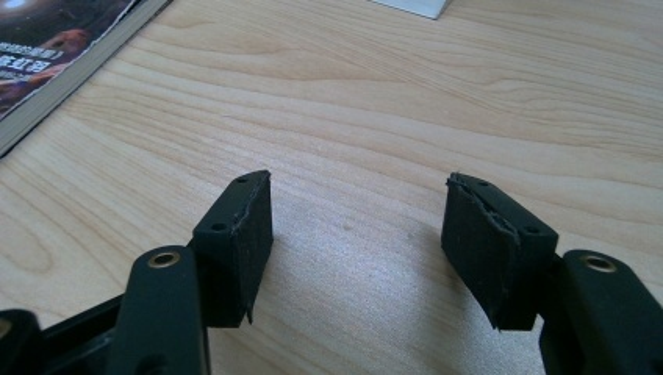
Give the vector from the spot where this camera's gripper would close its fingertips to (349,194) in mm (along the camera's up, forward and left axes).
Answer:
(4, 5, 2)

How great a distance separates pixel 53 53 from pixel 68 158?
0.233 ft

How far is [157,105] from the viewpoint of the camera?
143 mm

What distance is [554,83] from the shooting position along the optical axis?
0.505 feet

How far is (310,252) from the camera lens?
105mm

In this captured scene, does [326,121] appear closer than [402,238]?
No

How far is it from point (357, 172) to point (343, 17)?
0.11 metres

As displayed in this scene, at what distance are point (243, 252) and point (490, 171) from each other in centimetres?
9.6

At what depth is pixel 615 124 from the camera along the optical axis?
13.9 centimetres

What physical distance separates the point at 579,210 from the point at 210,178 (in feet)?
0.42

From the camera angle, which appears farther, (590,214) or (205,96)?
(205,96)

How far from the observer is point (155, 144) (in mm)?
130

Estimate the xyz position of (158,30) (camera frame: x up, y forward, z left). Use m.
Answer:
(0.081, 0.175, 0.089)

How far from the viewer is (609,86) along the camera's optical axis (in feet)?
0.50

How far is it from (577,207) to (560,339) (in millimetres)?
72

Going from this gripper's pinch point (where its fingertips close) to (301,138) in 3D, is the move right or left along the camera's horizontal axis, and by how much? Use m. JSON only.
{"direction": "left", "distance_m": 0.020}

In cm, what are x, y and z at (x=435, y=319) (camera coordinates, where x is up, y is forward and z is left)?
(-3.7, 9.4, -2.9)

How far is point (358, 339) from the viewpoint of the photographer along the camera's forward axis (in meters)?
0.09

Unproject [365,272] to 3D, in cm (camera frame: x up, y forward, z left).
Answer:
(-2.6, 10.2, -1.0)

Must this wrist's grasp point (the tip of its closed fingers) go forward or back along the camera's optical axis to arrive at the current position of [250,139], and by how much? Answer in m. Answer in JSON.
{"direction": "forward", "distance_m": 0.019}

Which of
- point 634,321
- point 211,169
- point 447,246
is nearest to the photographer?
point 634,321

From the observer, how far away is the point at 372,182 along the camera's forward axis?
12.1 cm

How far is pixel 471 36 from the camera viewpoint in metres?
0.18

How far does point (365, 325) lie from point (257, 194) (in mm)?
47

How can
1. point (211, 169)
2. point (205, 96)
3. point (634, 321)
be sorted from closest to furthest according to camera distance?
point (634, 321)
point (211, 169)
point (205, 96)

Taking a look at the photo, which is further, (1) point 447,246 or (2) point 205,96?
(2) point 205,96

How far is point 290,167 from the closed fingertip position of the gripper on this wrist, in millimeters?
30
